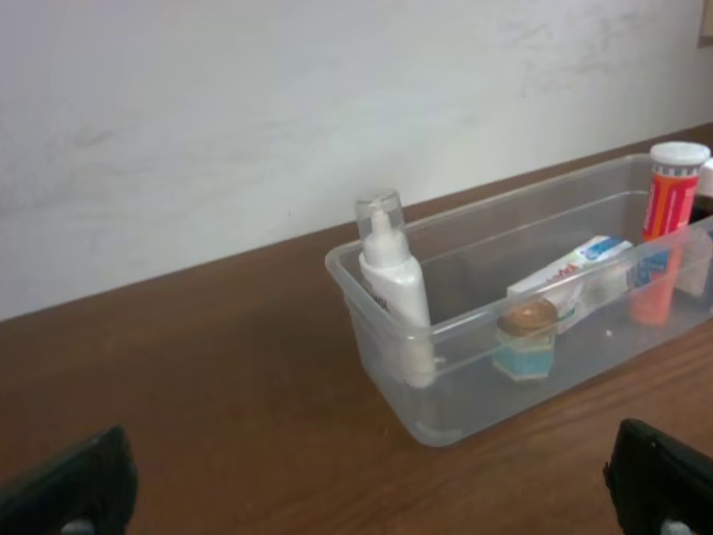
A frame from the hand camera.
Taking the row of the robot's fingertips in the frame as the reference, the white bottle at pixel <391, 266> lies above it.
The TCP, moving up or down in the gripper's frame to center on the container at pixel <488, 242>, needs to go 8cm down.
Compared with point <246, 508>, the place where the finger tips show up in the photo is higher.
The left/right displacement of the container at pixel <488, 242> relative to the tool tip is 9cm to the right.
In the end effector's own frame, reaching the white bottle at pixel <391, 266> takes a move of 1cm to the right, 6cm down and 22cm forward.
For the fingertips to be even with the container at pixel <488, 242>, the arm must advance 31cm.
